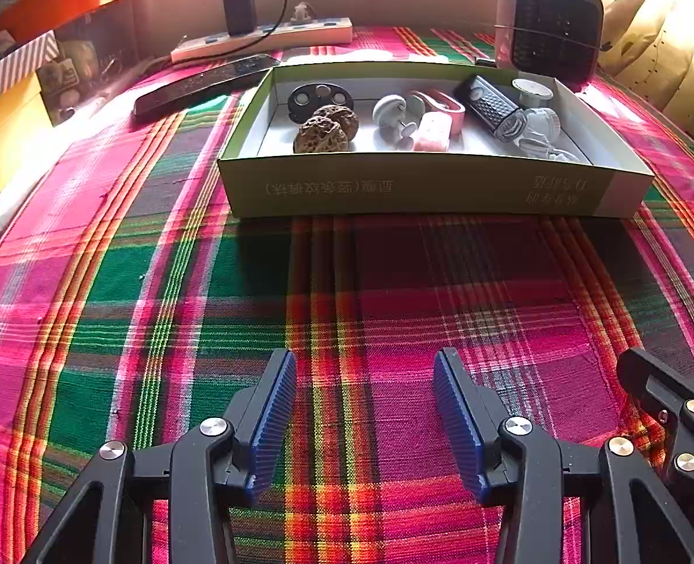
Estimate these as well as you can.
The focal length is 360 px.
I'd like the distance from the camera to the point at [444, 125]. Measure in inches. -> about 7.3 inches
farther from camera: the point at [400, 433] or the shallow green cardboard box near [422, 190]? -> the shallow green cardboard box near [422, 190]
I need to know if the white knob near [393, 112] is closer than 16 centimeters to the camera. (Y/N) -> N
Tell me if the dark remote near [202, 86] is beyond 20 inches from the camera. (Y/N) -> N
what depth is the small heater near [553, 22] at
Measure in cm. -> about 23.9 centimeters
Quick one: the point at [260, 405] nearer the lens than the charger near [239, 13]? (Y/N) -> Y
